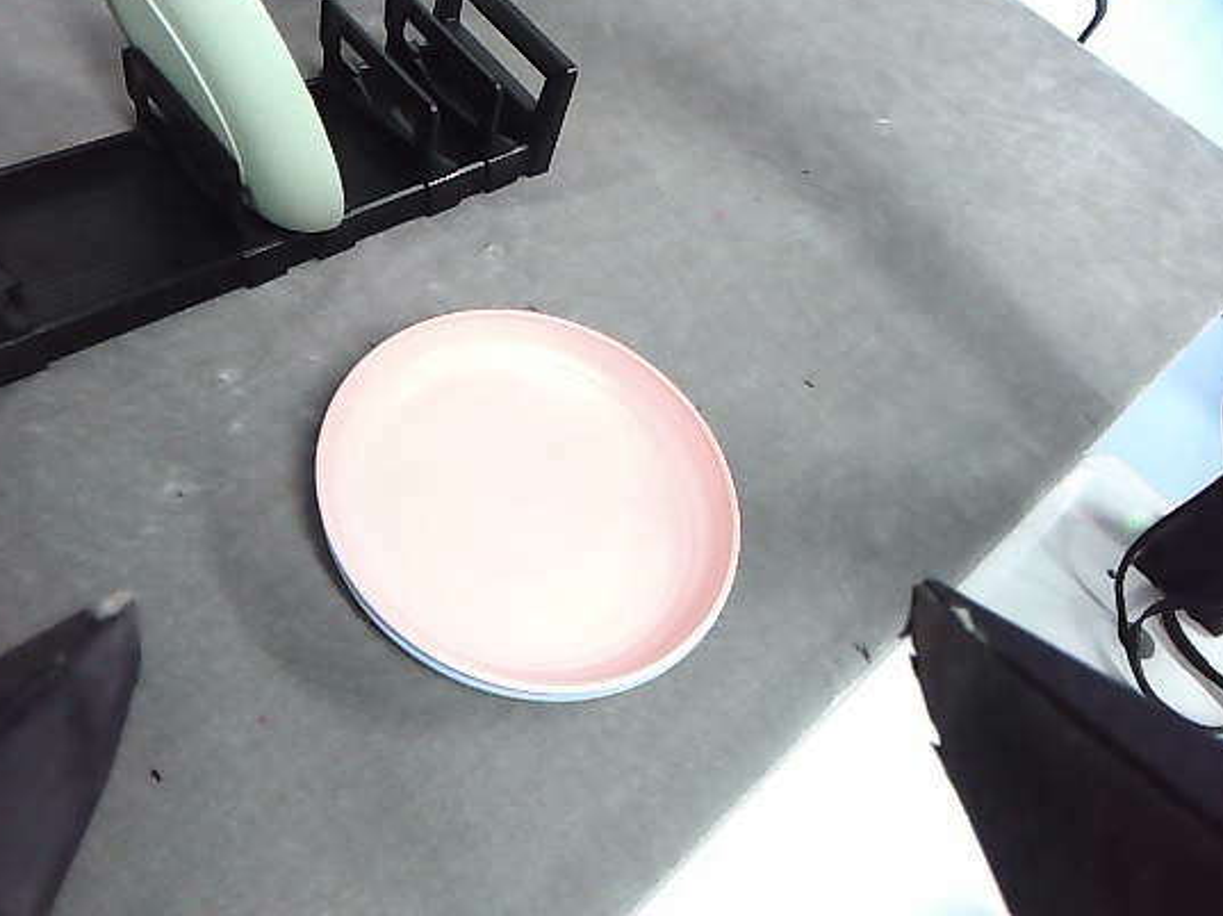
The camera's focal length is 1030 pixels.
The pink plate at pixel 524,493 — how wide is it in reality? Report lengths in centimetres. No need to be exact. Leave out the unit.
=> 20
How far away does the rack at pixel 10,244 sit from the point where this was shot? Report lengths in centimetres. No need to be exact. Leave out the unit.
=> 52
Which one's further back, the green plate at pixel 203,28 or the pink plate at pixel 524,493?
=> pink plate
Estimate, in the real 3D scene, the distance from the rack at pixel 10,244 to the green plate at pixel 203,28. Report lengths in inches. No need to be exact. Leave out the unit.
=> 7
